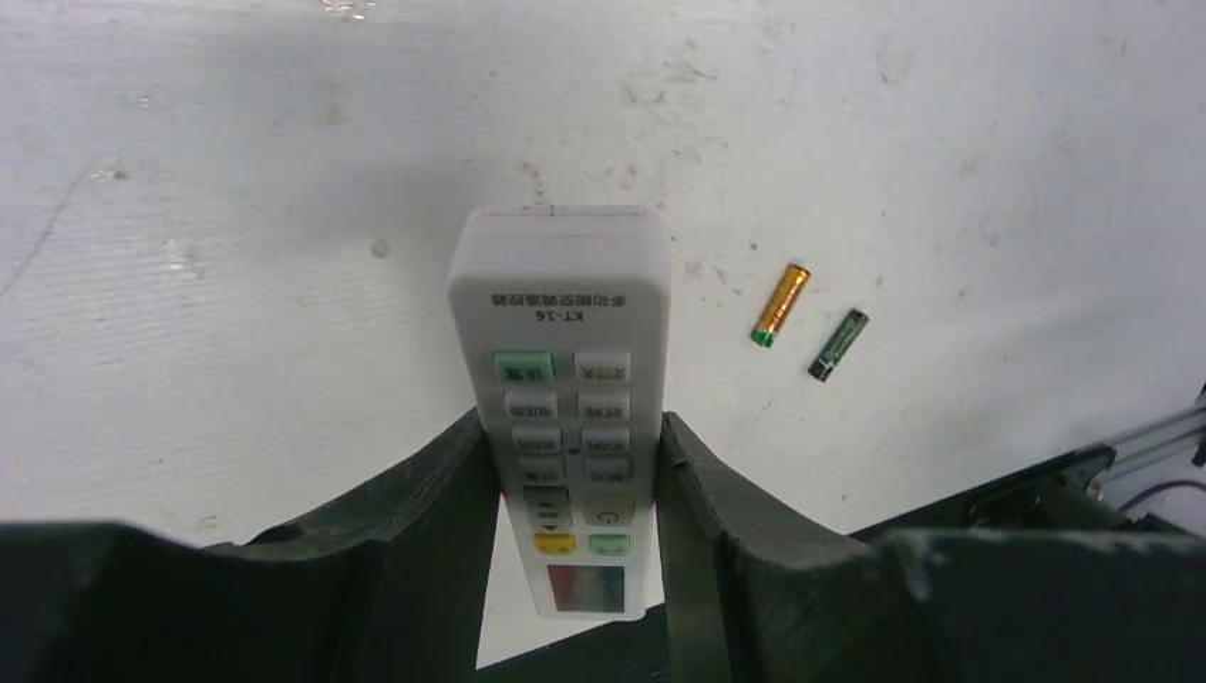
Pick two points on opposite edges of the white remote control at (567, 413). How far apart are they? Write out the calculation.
Physical size ≈ 3.3 cm
Endpoints: (479, 413), (660, 413)
Apparent size = 660 - 479 = 181 px
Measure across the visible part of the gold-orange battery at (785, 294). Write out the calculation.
Physical size ≈ 4.4 cm
Endpoints: (758, 345), (801, 266)
Apparent size = √((801 - 758)² + (345 - 266)²) = 90 px
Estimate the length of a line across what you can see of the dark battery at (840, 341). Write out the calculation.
Physical size ≈ 4.3 cm
Endpoints: (815, 377), (861, 312)
Apparent size = √((861 - 815)² + (377 - 312)²) = 80 px
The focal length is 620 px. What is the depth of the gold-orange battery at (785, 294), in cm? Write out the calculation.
Depth = focal length × physical size / apparent size = 620 × 4.4 / 90 = 30.3 cm
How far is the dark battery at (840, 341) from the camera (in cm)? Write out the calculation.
Depth = focal length × physical size / apparent size = 620 × 4.3 / 80 = 33.3 cm
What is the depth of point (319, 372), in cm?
23.0
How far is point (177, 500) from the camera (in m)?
0.227
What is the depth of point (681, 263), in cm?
27.8
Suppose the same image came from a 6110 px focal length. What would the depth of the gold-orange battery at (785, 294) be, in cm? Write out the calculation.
Depth = focal length × physical size / apparent size = 6110 × 4.4 / 90 = 298.7 cm
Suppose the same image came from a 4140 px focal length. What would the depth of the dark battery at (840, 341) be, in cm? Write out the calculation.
Depth = focal length × physical size / apparent size = 4140 × 4.3 / 80 = 222.5 cm
